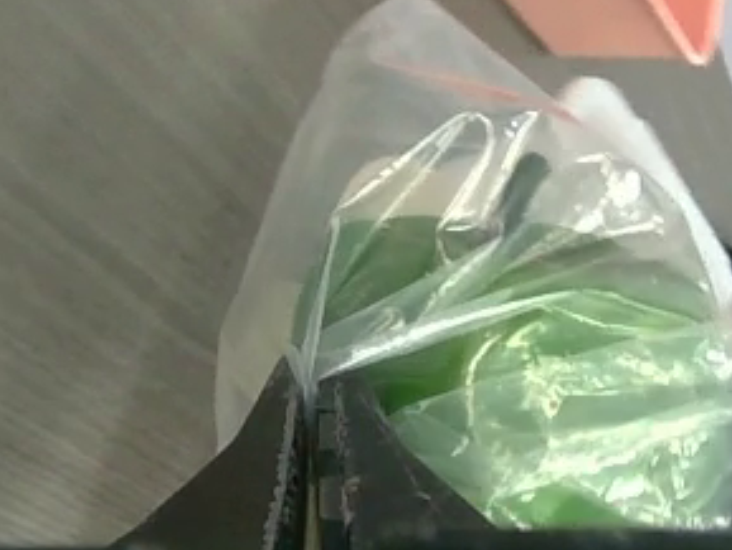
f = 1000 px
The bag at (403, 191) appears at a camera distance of 177 mm.
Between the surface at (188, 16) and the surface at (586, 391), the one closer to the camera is the surface at (586, 391).
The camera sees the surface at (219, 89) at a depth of 355 mm.
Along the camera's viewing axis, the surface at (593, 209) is 188 mm out.
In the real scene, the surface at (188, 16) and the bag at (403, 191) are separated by 192 mm, point to point.
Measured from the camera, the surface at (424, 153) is 180 mm away.
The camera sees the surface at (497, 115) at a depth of 188 mm.
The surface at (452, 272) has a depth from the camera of 174 mm.
